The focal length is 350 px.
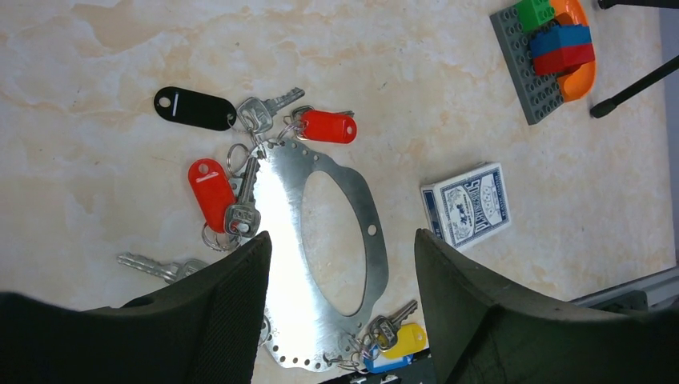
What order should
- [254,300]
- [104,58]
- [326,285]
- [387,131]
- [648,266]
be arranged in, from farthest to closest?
1. [648,266]
2. [387,131]
3. [326,285]
4. [104,58]
5. [254,300]

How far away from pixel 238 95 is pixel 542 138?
34.6 cm

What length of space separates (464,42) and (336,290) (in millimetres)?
269

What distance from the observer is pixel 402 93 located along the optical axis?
30.2 cm

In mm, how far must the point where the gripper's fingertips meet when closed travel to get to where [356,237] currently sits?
126

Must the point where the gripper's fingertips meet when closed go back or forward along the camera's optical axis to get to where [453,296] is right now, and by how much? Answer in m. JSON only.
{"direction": "back", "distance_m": 0.053}

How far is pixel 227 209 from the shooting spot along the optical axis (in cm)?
21.9

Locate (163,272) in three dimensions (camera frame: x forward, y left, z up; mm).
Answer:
(207, 109, -48)

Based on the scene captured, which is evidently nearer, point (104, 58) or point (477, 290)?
point (477, 290)

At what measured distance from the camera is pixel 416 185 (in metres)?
0.306

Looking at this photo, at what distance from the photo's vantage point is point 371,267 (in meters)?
0.279

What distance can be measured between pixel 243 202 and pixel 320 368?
135 millimetres

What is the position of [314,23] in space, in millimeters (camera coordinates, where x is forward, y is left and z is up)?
(263, 24, 129)

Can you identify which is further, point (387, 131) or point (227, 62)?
point (387, 131)

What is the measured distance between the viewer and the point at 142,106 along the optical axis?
0.205m

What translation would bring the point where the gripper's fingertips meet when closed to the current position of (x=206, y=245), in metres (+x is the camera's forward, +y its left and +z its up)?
(0.070, 0.088, -0.014)

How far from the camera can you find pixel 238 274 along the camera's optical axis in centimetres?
9.7

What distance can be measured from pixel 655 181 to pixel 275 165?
0.625m

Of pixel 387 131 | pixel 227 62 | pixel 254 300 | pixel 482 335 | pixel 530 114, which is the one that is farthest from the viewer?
pixel 530 114

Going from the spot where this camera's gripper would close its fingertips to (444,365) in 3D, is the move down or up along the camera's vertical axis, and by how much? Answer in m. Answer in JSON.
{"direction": "down", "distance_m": 0.032}

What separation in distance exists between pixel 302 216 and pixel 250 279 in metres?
0.143

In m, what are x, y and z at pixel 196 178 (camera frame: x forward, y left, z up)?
(0.211, 0.091, 0.009)

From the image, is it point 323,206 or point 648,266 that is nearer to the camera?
point 323,206

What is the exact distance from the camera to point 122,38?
7.92 inches

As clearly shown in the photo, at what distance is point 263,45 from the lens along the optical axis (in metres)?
0.243

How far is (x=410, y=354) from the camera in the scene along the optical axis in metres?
0.289

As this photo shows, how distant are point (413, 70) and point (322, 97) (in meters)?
0.098
